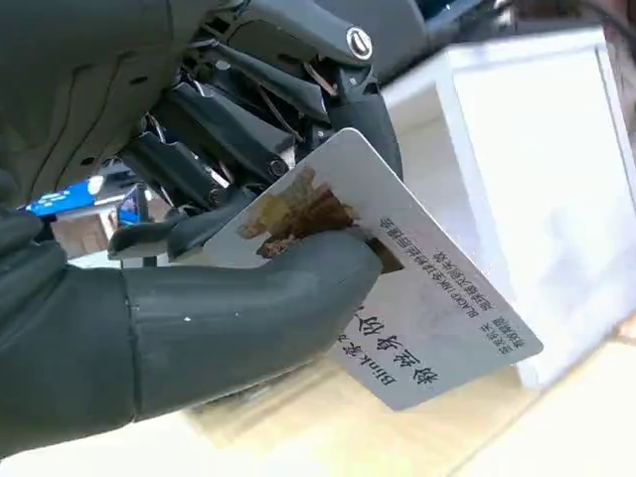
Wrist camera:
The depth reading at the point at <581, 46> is 13.2 inches.
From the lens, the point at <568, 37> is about 12.8 inches away.
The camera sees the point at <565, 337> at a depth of 12.0 inches.
